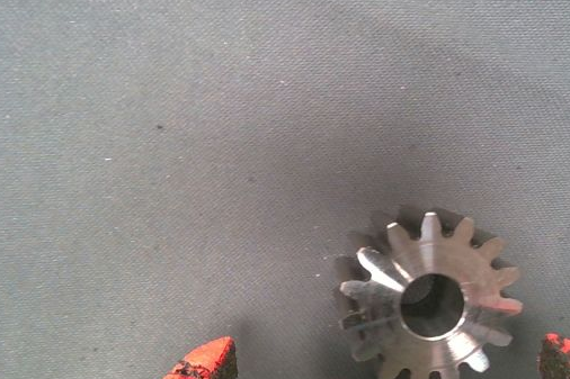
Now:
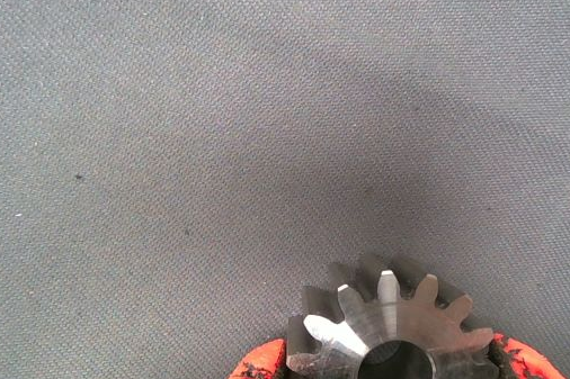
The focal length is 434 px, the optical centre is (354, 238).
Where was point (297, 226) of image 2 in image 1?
[348, 177]
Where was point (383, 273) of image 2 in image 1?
[427, 214]
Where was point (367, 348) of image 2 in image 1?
[410, 278]
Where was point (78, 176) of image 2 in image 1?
[158, 126]
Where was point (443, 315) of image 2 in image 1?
[476, 254]
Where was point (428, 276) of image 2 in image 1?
[465, 218]
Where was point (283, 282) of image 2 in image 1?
[333, 227]
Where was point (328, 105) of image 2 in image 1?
[379, 68]
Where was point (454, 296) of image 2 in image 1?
[486, 238]
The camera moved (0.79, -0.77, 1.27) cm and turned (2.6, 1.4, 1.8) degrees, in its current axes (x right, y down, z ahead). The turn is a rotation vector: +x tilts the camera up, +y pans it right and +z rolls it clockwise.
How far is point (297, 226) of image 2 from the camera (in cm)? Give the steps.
Same point in image 1: (348, 177)
Lens distortion: small
Corrected for the turn = (348, 177) rotated by (-2.6, -1.4, -1.8) degrees = (336, 197)
Parallax in x = 336 - 297 = 39 px
Pixels from centre = 336 - 354 = -18 px
Depth = (focal length * move right - pixels from centre * move ahead) / parallax = (434 * 0.79 - (-18) * 1.27) / 39 = (342.86 - (-22.86)) / 39 = 365.72 / 39 = 9.4 cm
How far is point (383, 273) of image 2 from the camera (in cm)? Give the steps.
Same point in image 1: (427, 214)
Lens distortion: small
Corrected for the turn = (427, 214) rotated by (-2.6, -1.4, -1.8) degrees = (416, 232)
Parallax in y = 232 - 273 = -41 px
Pixels from centre = 232 - 238 = -6 px
Depth = (focal length * move down - pixels from centre * move ahead) / parallax = (434 * (-0.77) - (-6) * 1.27) / (-41) = (-334.18 - (-7.62)) / (-41) = -326.56 / (-41) = 8.0 cm
